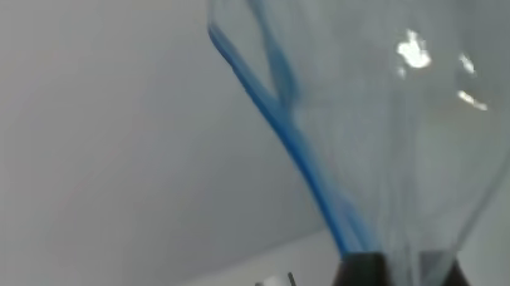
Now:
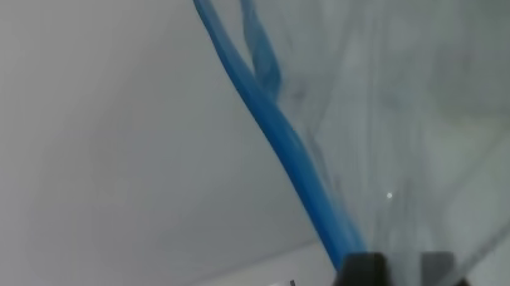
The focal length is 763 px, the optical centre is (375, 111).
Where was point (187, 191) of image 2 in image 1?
[168, 191]
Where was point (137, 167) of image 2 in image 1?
[116, 169]
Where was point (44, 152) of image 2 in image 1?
[20, 157]
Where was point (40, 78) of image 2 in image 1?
[12, 83]
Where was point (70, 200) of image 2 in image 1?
[50, 204]
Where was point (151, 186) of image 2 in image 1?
[131, 187]
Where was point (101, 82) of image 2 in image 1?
[74, 85]
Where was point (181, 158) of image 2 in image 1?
[160, 159]
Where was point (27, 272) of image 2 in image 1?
[10, 278]
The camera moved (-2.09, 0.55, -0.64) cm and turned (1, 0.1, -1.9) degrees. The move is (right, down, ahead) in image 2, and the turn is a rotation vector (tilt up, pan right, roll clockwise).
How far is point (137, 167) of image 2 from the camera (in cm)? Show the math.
Match in image 1: (116, 169)
Lens distortion: small
Without the rotation = (116, 169) rotated by (-1, -0.1, 1.9) degrees = (112, 174)
Shift in x = 112 - 137 = -25 px
Pixels from centre = 112 - 375 = -263 px
Depth = (focal length × move right - pixels from centre × move ahead) / shift = (763 × (-2.09) - (-263) × (-0.64)) / (-25) = (-1594.67 - 168.32) / (-25) = -1762.99 / (-25) = 70.5 cm
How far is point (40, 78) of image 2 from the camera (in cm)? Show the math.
Match in image 1: (12, 83)
Lens distortion: small
Without the rotation = (12, 83) rotated by (-1, -0.1, 1.9) degrees = (12, 84)
Shift in x = 12 - 40 = -28 px
Pixels from centre = 12 - 375 = -363 px
Depth = (focal length × move right - pixels from centre × move ahead) / shift = (763 × (-2.09) - (-363) × (-0.64)) / (-28) = (-1594.67 - 232.32) / (-28) = -1826.99 / (-28) = 65.2 cm
